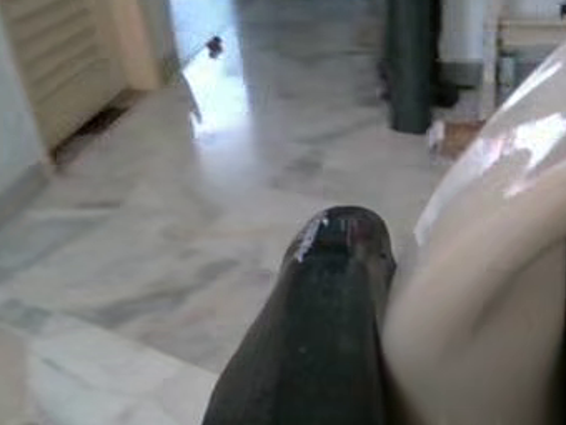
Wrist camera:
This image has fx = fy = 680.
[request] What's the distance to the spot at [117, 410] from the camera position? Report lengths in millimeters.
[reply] 1130 millimeters
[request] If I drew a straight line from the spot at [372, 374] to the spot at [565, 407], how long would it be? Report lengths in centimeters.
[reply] 2.2 centimeters
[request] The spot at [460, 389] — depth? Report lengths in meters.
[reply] 0.062 meters
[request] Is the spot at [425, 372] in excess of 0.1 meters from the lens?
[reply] no
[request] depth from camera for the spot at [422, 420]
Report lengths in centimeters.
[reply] 6.5 centimeters
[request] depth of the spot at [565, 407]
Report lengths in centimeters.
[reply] 6.6 centimeters
